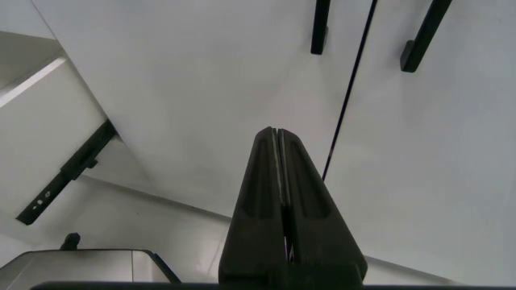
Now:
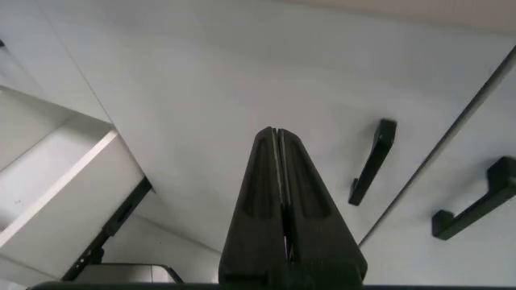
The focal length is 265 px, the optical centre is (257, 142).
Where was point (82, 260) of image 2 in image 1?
[40, 202]
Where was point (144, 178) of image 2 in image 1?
[107, 121]
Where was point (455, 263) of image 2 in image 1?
[429, 127]
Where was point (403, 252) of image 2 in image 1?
[377, 130]
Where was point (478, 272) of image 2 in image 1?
[453, 131]
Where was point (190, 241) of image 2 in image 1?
[168, 205]
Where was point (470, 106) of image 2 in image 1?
out of view
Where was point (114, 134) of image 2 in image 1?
[62, 60]
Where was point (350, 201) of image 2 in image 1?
[312, 52]
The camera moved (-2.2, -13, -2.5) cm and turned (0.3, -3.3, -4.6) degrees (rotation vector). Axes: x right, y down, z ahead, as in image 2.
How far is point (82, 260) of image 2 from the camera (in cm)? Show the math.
Match in image 1: (40, 202)
Lens distortion: small
With the camera's turn undone = (40, 202) rotated by (-0.3, 3.3, 4.6) degrees = (60, 185)
Parallax in y = 185 - 260 = -75 px
Pixels from centre = 185 - 142 = 43 px
Depth = (focal length × move down - pixels from centre × move ahead) / parallax = (265 × (-13) - 43 × (-2.5)) / (-75) = (-3445 - (-107.5)) / (-75) = -3337.5 / (-75) = 44.5 cm
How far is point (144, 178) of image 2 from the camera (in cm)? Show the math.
Match in image 1: (107, 121)
Lens distortion: small
With the camera's turn undone = (107, 121) rotated by (-0.3, 3.3, 4.6) degrees = (129, 112)
Parallax in y = 112 - 178 = -66 px
Pixels from centre = 112 - 142 = -30 px
Depth = (focal length × move down - pixels from centre × move ahead) / parallax = (265 × (-13) - (-30) × (-2.5)) / (-66) = (-3445 - 75) / (-66) = -3520 / (-66) = 53.3 cm
